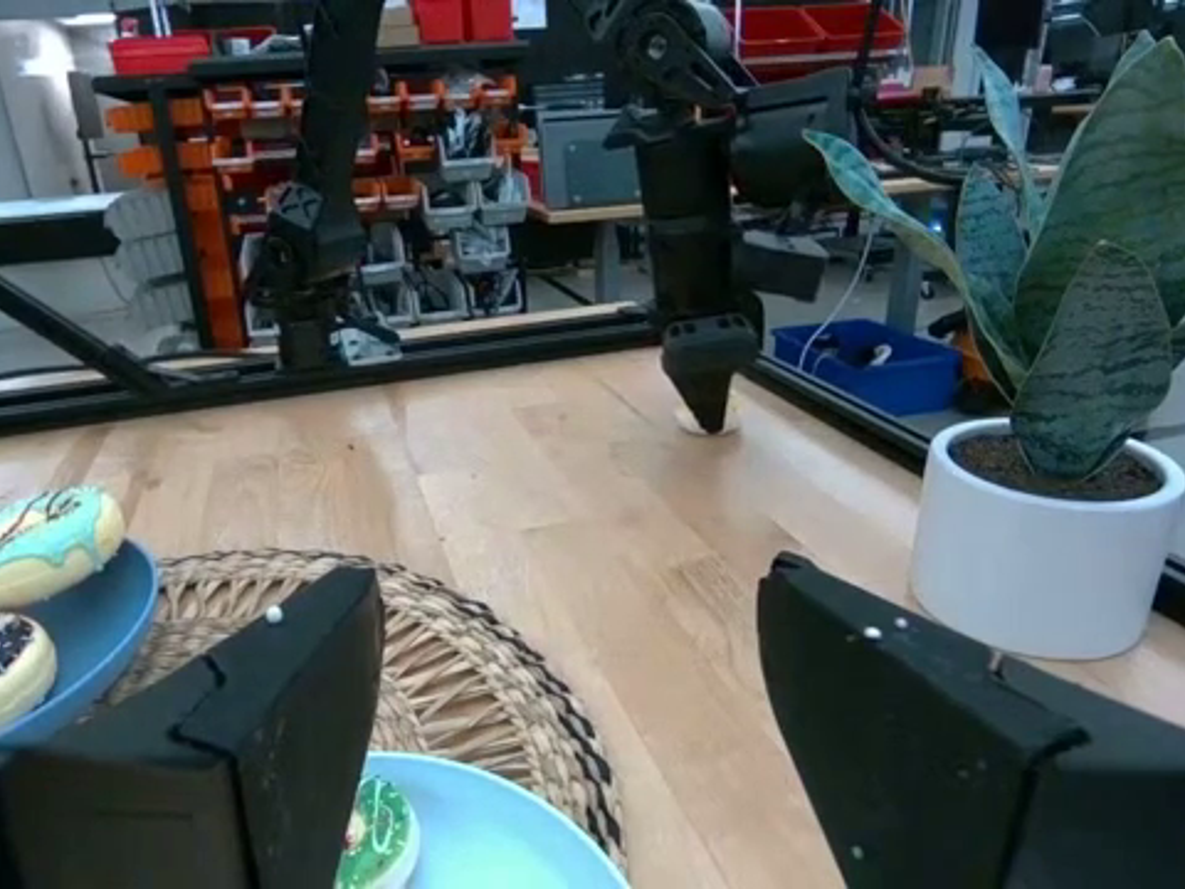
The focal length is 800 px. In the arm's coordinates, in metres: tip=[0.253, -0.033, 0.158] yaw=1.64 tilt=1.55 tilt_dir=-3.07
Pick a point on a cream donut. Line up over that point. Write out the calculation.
Cream donut: pixel (48, 539)
Going straight down, the gripper lands: below the image
Gap right in the image ≈ -0.221 m
Gap up in the image ≈ 0.224 m
Image right, in the arm's axes = (cos(yaw), sin(yaw)) = (cos(1.64), sin(1.64)) = (-0.069, 0.998)
Image up, in the arm's axes = (-sin(yaw), cos(yaw)) = (-0.998, -0.069)
Move = gap right · image right + gap up · image up = -0.221 · (-0.069, 0.998) + 0.224 · (-0.998, -0.069) = (-0.208, -0.236) m
Goal = tip + move = (0.253, -0.033) + (-0.208, -0.236) = (0.045, -0.269) m
Length of the move = √((-0.208)² + (-0.236)²) = 0.315 m
Already lined up (within 0.02 m)? 0.315 ≥ 0.02, so no
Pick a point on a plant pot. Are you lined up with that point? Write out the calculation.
Plant pot: pixel (1035, 566)
Going straight down, the gripper lands: below the image
Gap right in the image ≈ 0.203 m
Gap up in the image ≈ 0.191 m
Image right, in the arm's axes = (cos(yaw), sin(yaw)) = (cos(1.64), sin(1.64)) = (-0.069, 0.998)
Image up, in the arm's axes = (-sin(yaw), cos(yaw)) = (-0.998, -0.069)
Move = gap right · image right + gap up · image up = 0.203 · (-0.069, 0.998) + 0.191 · (-0.998, -0.069) = (-0.205, 0.189) m
Goal = tip + move = (0.253, -0.033) + (-0.205, 0.189) = (0.048, 0.156) m
Length of the move = √((-0.205)² + 0.189²) = 0.279 m
Lined up (within 0.02 m)? 0.279 ≥ 0.02, so no
